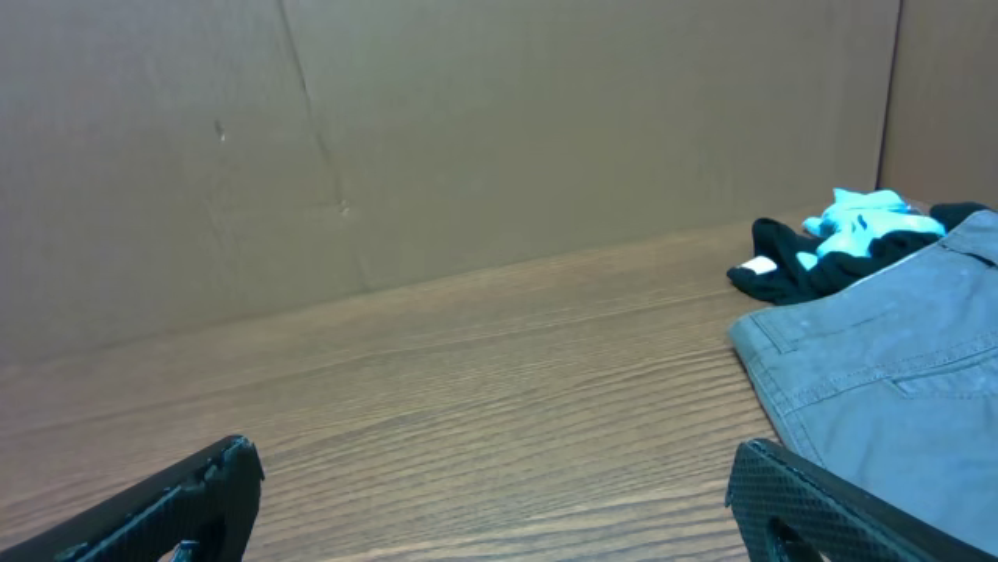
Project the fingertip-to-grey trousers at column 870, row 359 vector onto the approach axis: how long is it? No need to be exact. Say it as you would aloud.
Twenty centimetres.
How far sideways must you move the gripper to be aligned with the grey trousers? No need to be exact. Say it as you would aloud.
Right by twenty-four centimetres.
